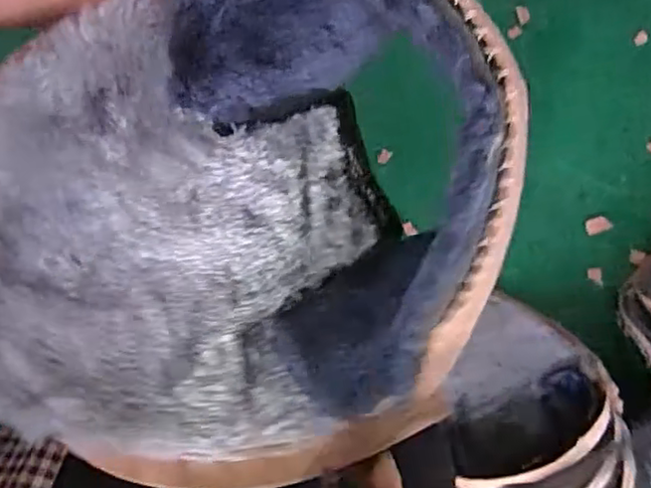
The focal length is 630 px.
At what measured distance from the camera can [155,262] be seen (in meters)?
0.26

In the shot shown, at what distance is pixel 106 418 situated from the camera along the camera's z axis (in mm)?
254

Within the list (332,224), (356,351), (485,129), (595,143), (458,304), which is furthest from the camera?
(595,143)

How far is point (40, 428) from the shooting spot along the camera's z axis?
0.829 feet

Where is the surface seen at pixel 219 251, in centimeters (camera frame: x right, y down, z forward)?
(-4.7, 0.3, 27.0)

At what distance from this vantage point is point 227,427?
0.847ft

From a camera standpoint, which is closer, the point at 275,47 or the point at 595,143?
the point at 275,47

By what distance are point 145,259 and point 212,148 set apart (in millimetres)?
55

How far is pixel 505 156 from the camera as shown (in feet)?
0.68

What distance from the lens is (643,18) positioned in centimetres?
88.1

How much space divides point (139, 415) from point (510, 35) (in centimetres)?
74.2

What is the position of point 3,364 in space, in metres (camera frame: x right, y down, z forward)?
(-0.135, 0.050, 0.248)

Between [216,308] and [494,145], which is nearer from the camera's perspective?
[494,145]

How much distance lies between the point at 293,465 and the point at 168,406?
56mm

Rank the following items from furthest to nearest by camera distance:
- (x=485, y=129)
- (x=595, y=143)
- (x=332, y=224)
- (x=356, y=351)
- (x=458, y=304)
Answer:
(x=595, y=143), (x=332, y=224), (x=356, y=351), (x=458, y=304), (x=485, y=129)

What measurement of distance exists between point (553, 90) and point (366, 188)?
2.025 feet

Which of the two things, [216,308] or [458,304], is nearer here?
[458,304]

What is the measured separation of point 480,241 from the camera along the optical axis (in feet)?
0.71

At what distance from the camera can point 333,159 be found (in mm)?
287

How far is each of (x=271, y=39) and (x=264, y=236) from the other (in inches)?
3.51

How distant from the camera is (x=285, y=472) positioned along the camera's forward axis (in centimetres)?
25.9

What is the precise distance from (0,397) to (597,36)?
0.85m

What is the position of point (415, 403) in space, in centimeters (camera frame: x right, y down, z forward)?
(3.2, 5.9, 24.7)
